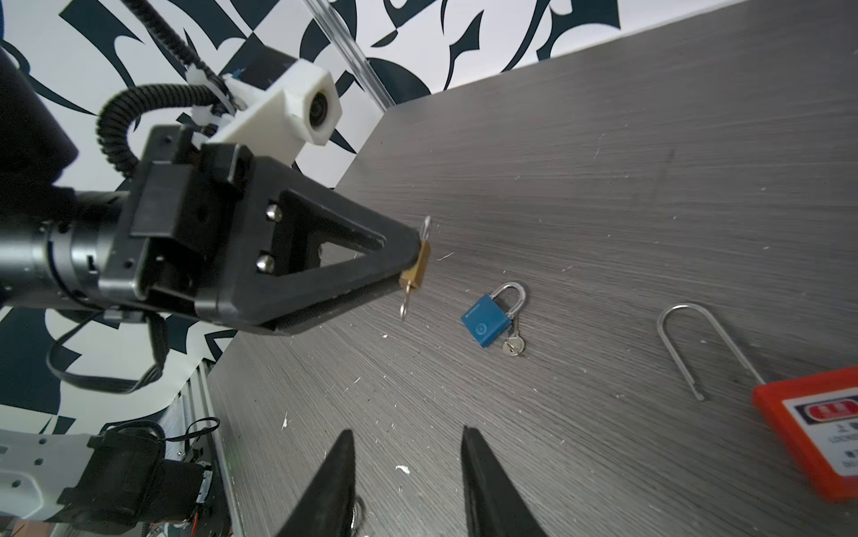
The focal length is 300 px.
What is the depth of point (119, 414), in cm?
60.5
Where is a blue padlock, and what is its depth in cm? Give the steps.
Pixel: (487, 319)
Endpoints: (471, 334), (521, 285)
Span in pixels = √((521 − 471)² + (334 − 285)²) = 70 px
Physical span ≈ 6.6 cm
Distance from the camera = focal length × physical span ÷ span in pixels = 300 × 6.6 ÷ 70 = 28.3 cm
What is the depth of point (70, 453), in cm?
31.4
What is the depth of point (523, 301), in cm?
27.7
